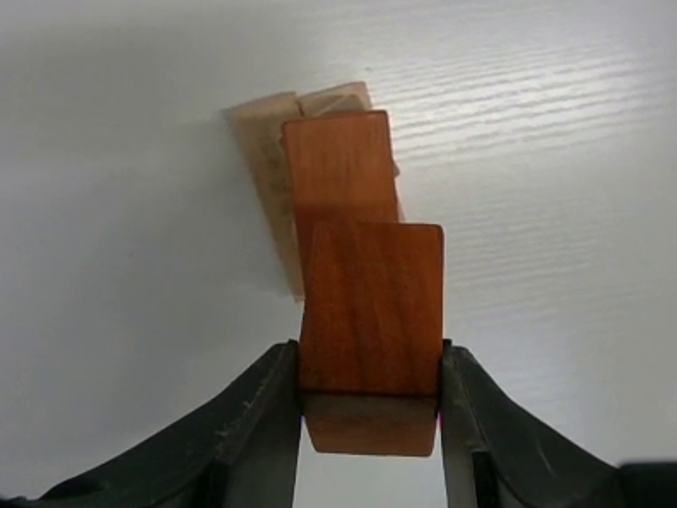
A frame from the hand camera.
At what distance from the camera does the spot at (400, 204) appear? The spot at (400, 204) sits about 26.1 cm away.
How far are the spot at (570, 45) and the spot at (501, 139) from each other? approx 4.5 cm
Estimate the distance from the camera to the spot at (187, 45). The depth is 24.7 cm.
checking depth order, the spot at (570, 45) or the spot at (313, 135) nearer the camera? The spot at (313, 135), by the look of it.
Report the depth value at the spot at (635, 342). Close to 28.5 cm.
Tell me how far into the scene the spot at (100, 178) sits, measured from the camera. Maybe 25.4 cm.
